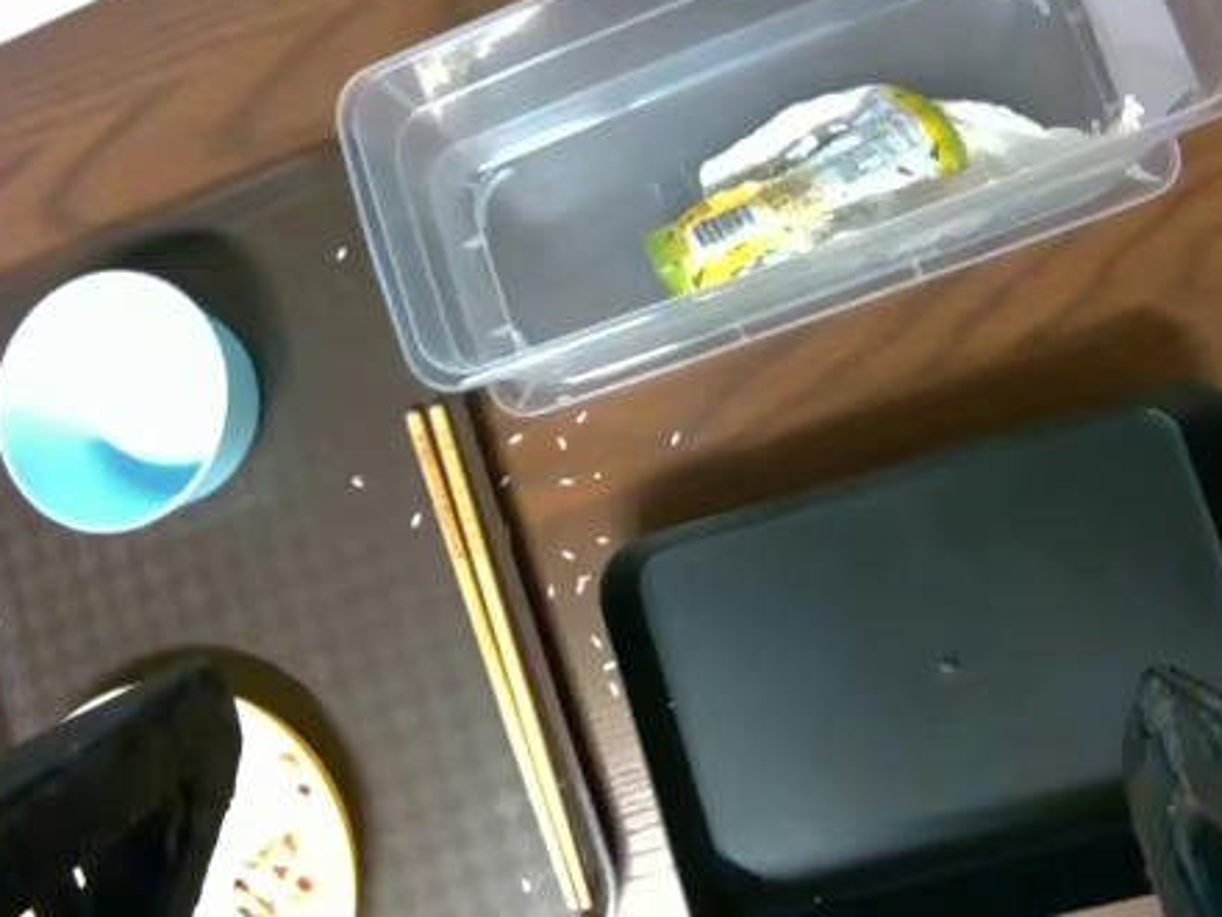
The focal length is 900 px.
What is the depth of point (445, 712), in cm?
42.3
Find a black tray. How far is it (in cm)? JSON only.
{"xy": [890, 634], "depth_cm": 39.6}
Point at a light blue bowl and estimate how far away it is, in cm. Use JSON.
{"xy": [126, 390], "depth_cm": 45.1}
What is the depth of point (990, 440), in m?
0.39
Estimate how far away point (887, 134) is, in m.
0.37
